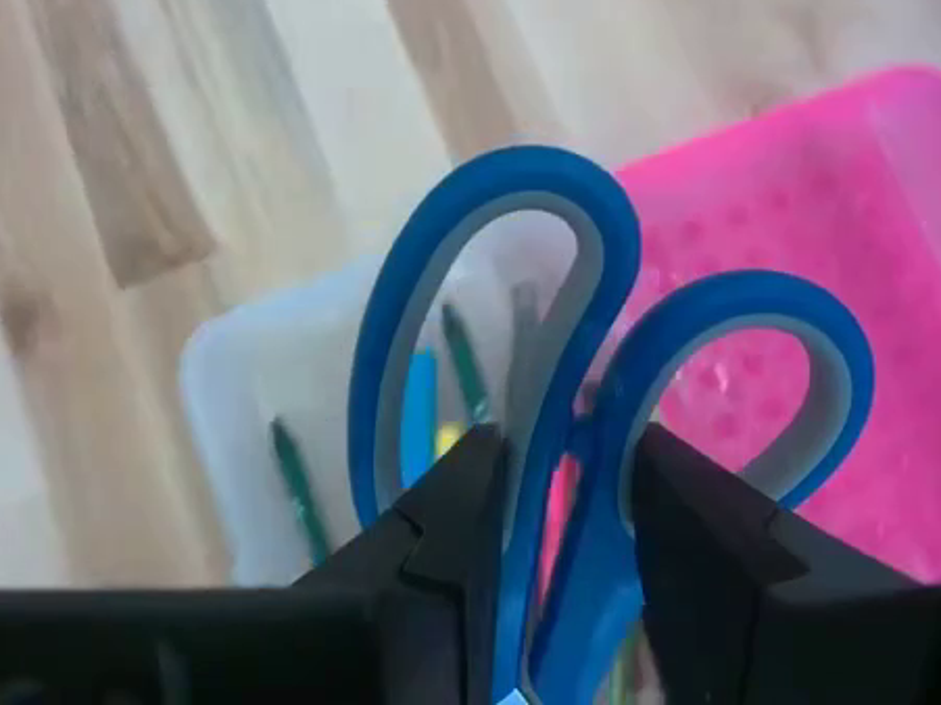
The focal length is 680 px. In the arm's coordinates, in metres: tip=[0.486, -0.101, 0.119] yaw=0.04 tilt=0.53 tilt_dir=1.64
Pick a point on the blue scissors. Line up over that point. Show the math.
Blue scissors: at (608, 403)
Going straight down, the gripper lands at: (557, 448)
Offset right in the image ≈ 0.006 m
Offset up in the image ≈ 0.006 m
Image right, in the arm's axes = (cos(yaw), sin(yaw)) = (cos(0.04), sin(0.04)) = (0.999, 0.040)
Image up, in the arm's axes = (-sin(yaw), cos(yaw)) = (-0.040, 0.999)
Move = offset right * image right + offset up * image up = 0.006 * (0.999, 0.040) + 0.006 * (-0.040, 0.999) = (0.006, 0.006) m
New position = tip + move = (0.486, -0.101) + (0.006, 0.006) = (0.492, -0.095) m
Distance to move = sqrt(0.006^2 + 0.006^2) = 0.008 m
Lined up already (within 0.02 m)? 0.008 < 0.02, so yes
